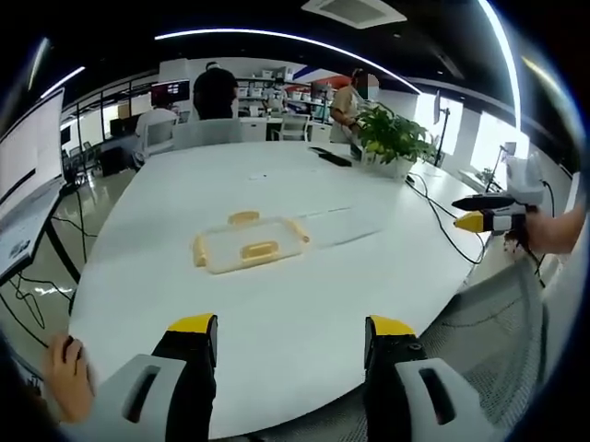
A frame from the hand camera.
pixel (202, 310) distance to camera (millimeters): 221
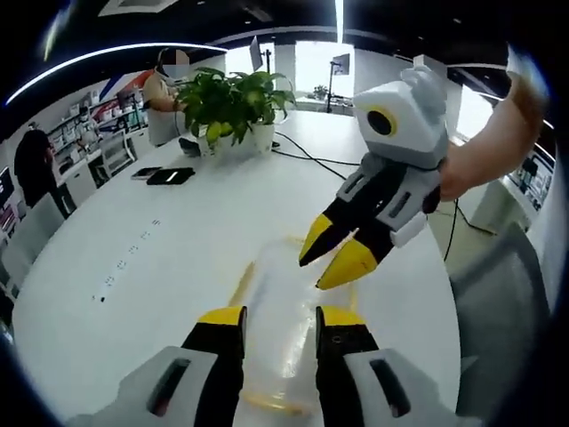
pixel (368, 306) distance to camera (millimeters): 212
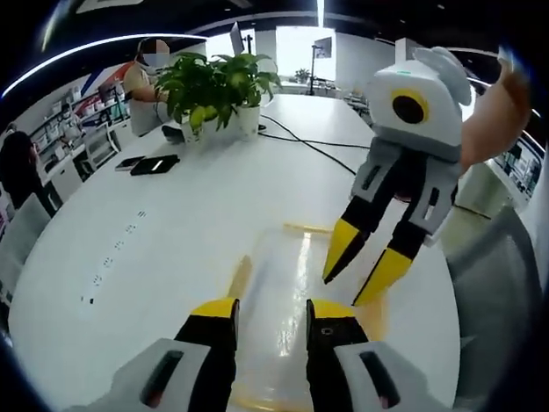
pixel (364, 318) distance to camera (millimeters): 173
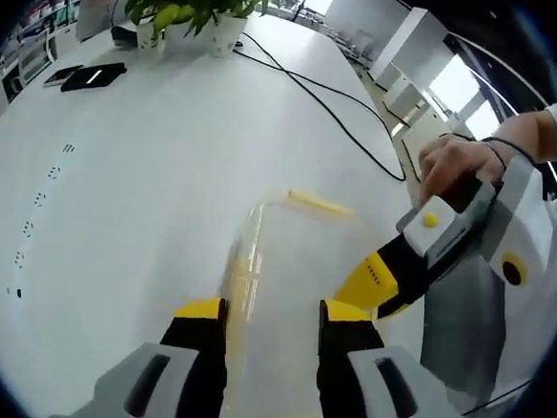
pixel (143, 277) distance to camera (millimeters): 146
